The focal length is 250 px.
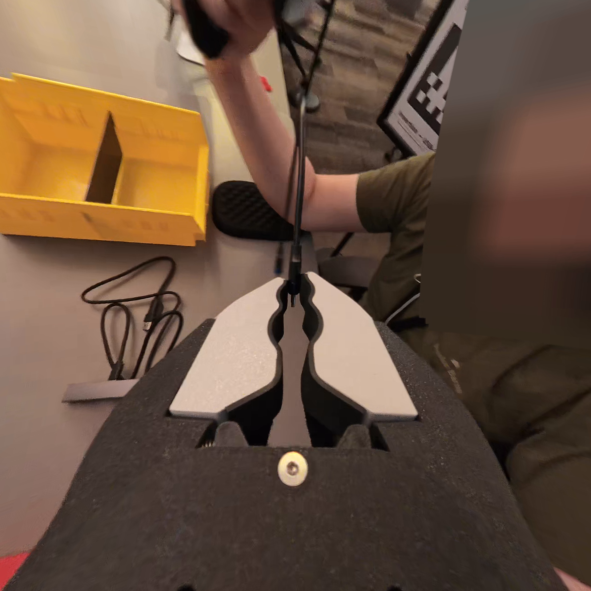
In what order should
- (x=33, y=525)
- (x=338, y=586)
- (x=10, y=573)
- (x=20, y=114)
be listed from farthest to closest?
1. (x=20, y=114)
2. (x=33, y=525)
3. (x=10, y=573)
4. (x=338, y=586)

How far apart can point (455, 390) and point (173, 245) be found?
0.48 m

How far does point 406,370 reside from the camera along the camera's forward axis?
7.6 cm

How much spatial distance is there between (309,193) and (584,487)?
44.9cm

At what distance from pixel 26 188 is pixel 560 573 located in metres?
0.77

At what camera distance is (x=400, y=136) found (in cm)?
69.1

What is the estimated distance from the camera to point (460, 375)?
317 mm

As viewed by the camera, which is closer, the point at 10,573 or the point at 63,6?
the point at 10,573

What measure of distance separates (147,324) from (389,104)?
0.79 meters

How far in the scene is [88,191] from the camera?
341 millimetres

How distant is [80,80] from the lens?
1.690 ft

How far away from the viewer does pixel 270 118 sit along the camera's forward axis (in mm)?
323

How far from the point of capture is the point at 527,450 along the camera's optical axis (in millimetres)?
256

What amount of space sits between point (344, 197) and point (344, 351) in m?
0.39

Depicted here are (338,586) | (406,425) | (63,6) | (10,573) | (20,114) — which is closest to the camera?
(338,586)

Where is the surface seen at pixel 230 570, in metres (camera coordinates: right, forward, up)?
(-0.010, 0.038, -0.042)

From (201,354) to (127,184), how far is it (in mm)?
500

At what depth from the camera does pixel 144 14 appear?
26.12 inches

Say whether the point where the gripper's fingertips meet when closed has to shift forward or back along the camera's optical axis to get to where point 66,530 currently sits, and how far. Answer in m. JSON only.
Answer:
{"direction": "back", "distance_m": 0.100}

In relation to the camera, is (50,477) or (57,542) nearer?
(57,542)

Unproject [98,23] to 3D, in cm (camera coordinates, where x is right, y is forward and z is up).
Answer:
(-47.9, 60.1, 66.0)

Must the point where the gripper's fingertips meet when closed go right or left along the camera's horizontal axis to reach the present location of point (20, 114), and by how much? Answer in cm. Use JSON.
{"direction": "left", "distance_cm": 42.1}

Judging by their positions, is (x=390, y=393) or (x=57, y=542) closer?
(x=57, y=542)

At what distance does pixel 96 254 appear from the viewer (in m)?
0.39

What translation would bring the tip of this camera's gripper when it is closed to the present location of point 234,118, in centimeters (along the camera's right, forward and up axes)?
(-7.6, 16.9, 21.5)

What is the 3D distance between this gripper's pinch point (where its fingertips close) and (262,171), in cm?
28.6

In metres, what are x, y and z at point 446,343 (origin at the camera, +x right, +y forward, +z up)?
(0.206, 0.340, -0.066)
